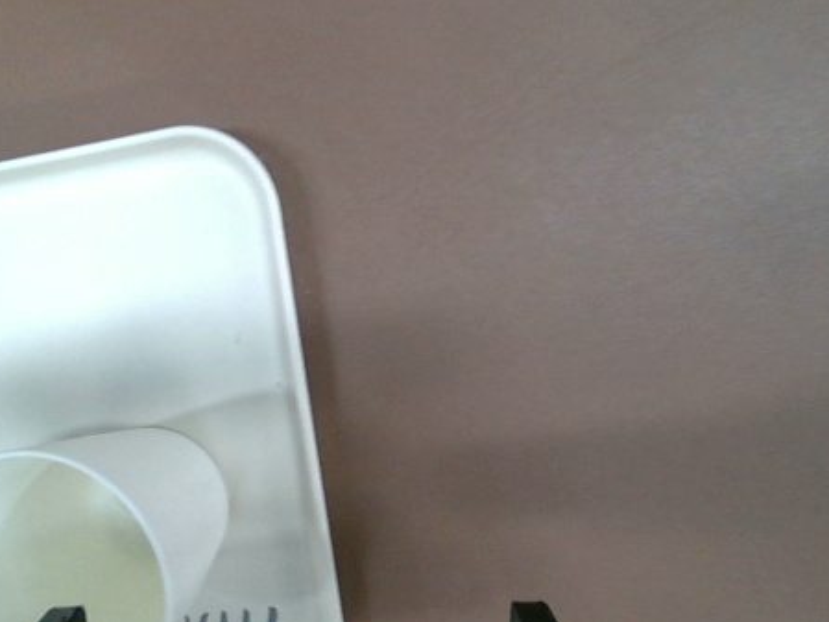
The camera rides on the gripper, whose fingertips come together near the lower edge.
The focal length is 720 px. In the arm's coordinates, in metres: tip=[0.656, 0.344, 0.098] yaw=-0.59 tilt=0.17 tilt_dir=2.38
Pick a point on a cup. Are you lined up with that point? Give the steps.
Cup: pixel (106, 523)
Spot straight below the gripper: (360, 494)
Gap right in the image ~ -0.098 m
Gap up in the image ~ -0.014 m
Image right, in the arm's axes = (cos(yaw), sin(yaw)) = (cos(-0.59), sin(-0.59)) = (0.831, -0.556)
Image up, in the arm's axes = (-sin(yaw), cos(yaw)) = (0.556, 0.831)
Move = gap right * image right + gap up * image up = -0.098 * (0.831, -0.556) + (-0.014) * (0.556, 0.831) = (-0.089, 0.043) m
Goal = tip + move = (0.656, 0.344) + (-0.089, 0.043) = (0.567, 0.387) m
Distance to move = sqrt((-0.089)**2 + 0.043**2) = 0.099 m
Lined up (within 0.02 m)? 0.099 >= 0.02, so no
